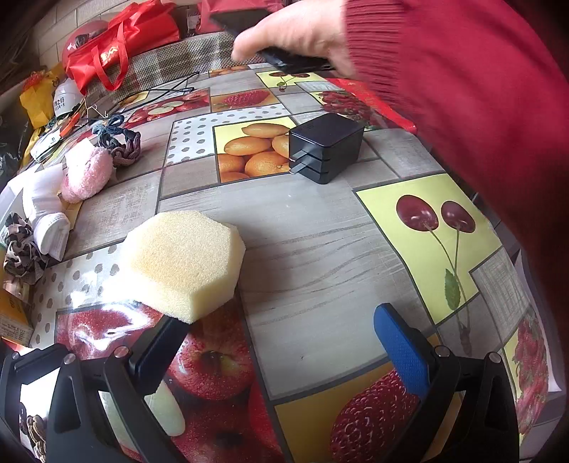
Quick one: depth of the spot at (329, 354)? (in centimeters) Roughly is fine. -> approx. 10 cm
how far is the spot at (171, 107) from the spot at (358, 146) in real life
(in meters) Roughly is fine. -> approx. 0.32 m
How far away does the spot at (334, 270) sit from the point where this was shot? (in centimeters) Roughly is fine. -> approx. 13 cm
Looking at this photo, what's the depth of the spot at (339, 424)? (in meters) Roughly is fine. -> approx. 0.08 m
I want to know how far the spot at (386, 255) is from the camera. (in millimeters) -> approx. 133 mm
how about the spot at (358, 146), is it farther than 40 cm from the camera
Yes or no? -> no
